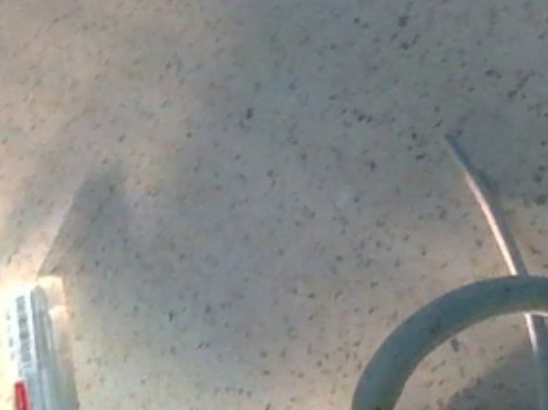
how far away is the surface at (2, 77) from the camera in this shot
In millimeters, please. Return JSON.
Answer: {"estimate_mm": 490}
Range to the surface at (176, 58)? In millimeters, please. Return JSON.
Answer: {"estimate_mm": 366}
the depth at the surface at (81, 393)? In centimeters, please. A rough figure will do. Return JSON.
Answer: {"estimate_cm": 42}
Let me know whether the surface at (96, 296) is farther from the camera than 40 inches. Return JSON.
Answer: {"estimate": false}
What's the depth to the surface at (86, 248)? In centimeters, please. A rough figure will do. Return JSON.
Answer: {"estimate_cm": 42}
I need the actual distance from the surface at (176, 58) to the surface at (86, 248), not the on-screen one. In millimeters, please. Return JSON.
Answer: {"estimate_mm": 120}
